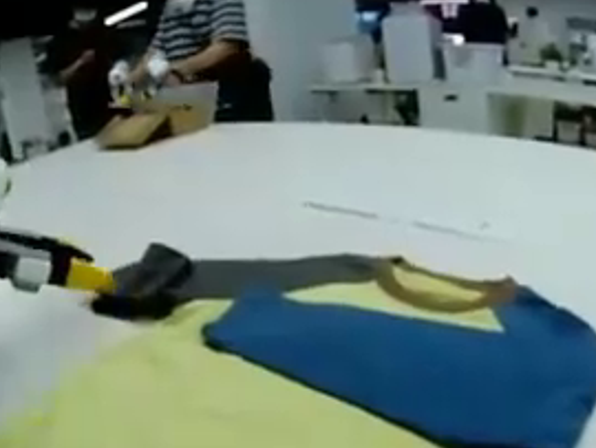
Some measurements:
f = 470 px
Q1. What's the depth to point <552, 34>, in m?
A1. 4.911

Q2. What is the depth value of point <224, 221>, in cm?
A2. 65.8

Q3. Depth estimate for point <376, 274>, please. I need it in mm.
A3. 448

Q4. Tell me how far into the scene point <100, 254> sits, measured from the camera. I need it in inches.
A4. 23.5

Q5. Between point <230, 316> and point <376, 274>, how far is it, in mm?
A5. 148

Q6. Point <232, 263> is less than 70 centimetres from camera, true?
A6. Yes.

